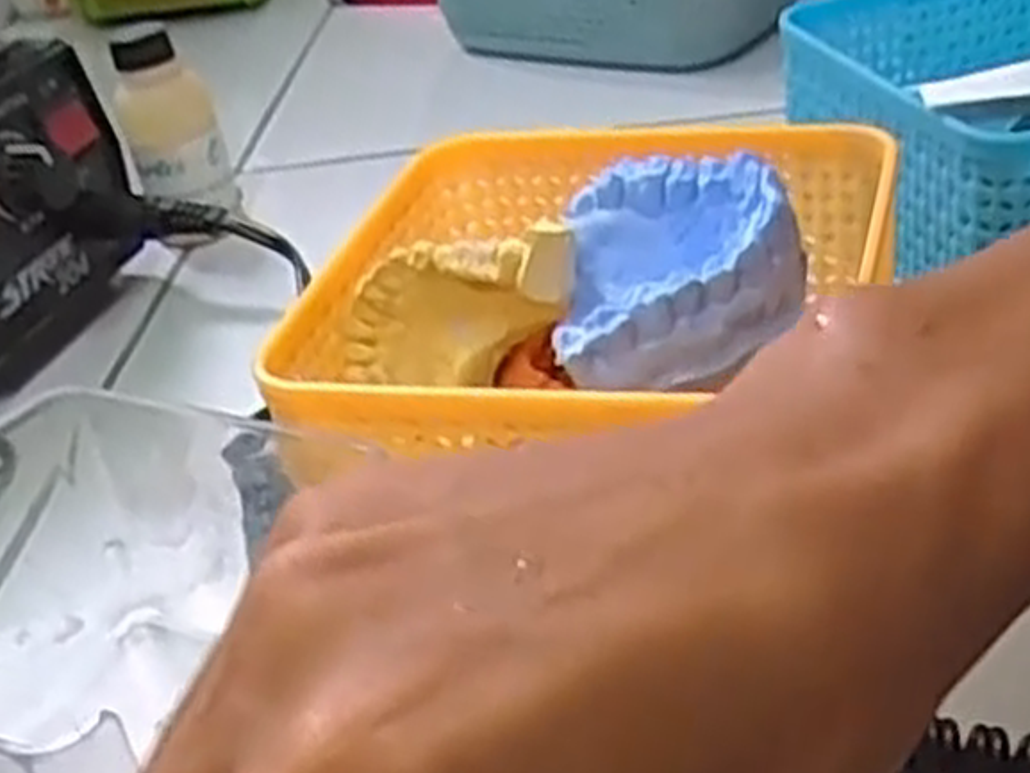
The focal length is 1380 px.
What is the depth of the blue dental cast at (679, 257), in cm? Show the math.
Edges: (571, 271), (807, 271)
Physical span ≈ 5.1 cm
Span in pixels = 807 - 571 = 236 px
Depth = focal length * physical span / span in pixels = 1380 * 5.1 / 236 = 29.8 cm
